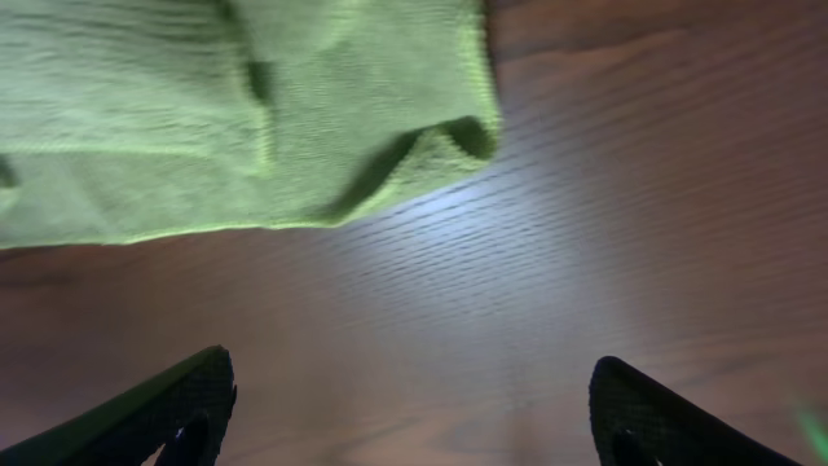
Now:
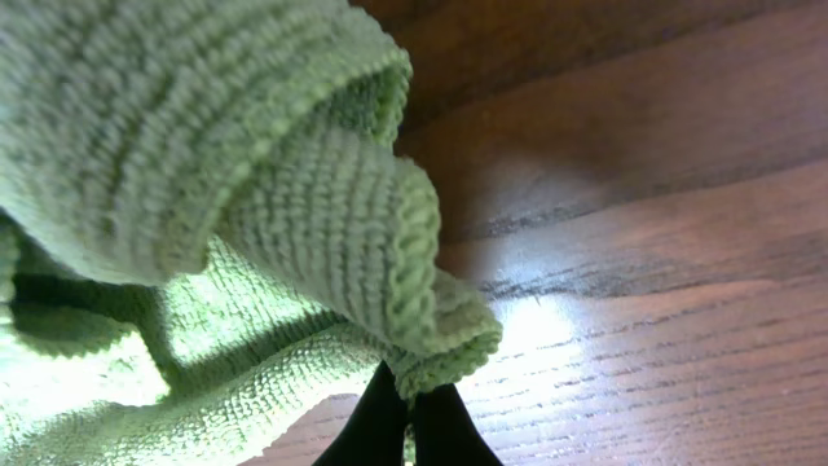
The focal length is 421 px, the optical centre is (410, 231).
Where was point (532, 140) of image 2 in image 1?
out of view
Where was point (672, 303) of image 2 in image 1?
[622, 54]
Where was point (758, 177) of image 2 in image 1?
out of view
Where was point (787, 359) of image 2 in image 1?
[693, 92]
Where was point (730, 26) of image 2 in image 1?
out of view
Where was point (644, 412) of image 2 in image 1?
[606, 145]
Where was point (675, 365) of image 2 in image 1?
[625, 104]
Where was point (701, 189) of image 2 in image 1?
out of view
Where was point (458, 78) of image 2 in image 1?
out of view
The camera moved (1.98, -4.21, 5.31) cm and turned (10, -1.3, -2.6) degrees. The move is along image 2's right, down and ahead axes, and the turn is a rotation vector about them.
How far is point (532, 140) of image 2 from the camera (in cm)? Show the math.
Same point in image 1: out of view, so can't triangulate
Estimated depth ≈ 6.8 cm
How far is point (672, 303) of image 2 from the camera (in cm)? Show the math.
Same point in image 1: (622, 54)
Lens distortion: small
Corrected for the turn = (622, 54) rotated by (-10, 1.3, 2.6) degrees = (628, 143)
Shift in y = 143 − 303 = -160 px
Pixels from centre = 143 − 231 = -88 px
Depth = (focal length × move down − pixels from centre × move ahead) / shift = (421 × (-4.21) − (-88) × 5.31) / (-160) = (-1772.41 − (-467.28)) / (-160) = -1305.13 / (-160) = 8.2 cm
